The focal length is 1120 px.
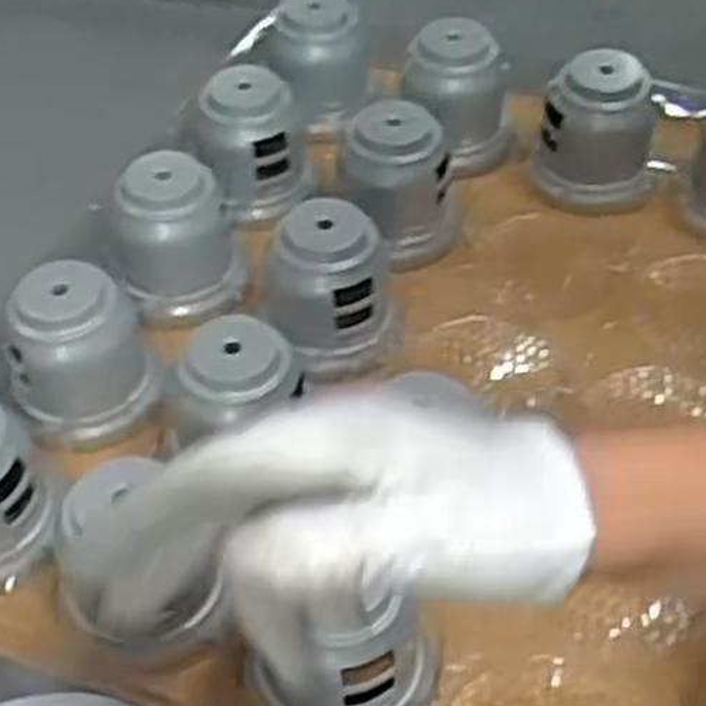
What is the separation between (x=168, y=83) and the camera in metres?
1.073

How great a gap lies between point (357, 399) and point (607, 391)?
0.393 metres

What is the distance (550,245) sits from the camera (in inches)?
30.61

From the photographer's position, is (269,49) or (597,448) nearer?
(597,448)

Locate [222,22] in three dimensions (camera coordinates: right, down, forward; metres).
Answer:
(-0.119, -0.301, 1.027)

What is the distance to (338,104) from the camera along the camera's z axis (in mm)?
858

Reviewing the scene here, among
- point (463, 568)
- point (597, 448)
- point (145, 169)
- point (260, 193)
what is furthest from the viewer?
point (260, 193)

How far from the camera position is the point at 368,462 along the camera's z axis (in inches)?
11.77

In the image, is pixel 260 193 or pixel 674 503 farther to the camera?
pixel 260 193

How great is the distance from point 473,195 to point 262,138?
0.524 feet

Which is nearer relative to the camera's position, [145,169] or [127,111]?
[145,169]

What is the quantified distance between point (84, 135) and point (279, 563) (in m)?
0.917

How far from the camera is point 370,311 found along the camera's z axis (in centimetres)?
66.9

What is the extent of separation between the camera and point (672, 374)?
68.9 cm

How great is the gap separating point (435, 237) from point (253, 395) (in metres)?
0.237

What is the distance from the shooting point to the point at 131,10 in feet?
3.397

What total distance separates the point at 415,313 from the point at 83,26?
541 millimetres

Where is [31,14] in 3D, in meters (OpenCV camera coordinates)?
(-0.305, -0.321, 1.068)

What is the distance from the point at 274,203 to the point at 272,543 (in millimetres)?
536

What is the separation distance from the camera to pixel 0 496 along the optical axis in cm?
56.1

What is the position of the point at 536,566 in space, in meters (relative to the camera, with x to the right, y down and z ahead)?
(0.048, 0.057, 0.295)

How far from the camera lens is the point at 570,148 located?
0.789 meters

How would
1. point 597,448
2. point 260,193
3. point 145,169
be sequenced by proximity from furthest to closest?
1. point 260,193
2. point 145,169
3. point 597,448
